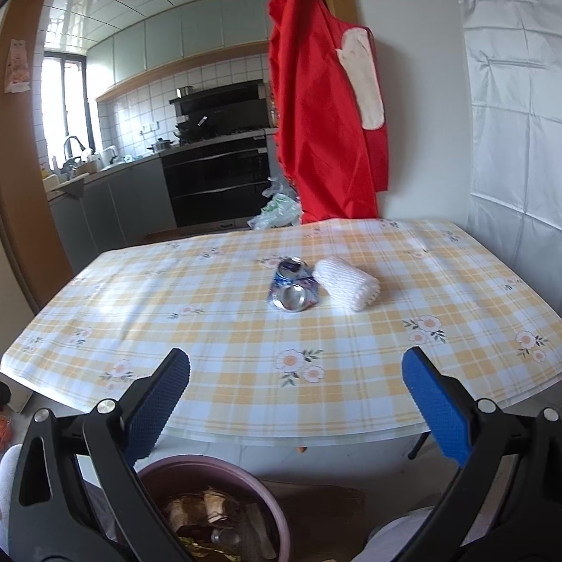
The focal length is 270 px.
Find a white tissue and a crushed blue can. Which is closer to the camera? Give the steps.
White tissue: at (350, 285), depth ≈ 39.5 cm
Crushed blue can: at (292, 287), depth ≈ 43.9 cm
Comparison: 39.5 < 43.9
Closer to the camera: white tissue
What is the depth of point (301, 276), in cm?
47.8
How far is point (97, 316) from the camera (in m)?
0.45
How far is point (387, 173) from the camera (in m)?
0.63
